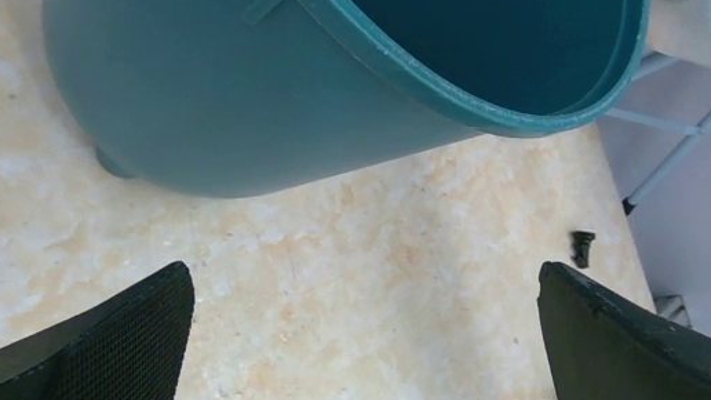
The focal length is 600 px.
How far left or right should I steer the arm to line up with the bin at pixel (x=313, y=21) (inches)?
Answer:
left: 0.6
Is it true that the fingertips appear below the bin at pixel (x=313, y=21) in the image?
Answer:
yes
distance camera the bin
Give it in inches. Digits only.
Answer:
6.7
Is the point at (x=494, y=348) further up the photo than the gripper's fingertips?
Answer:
no
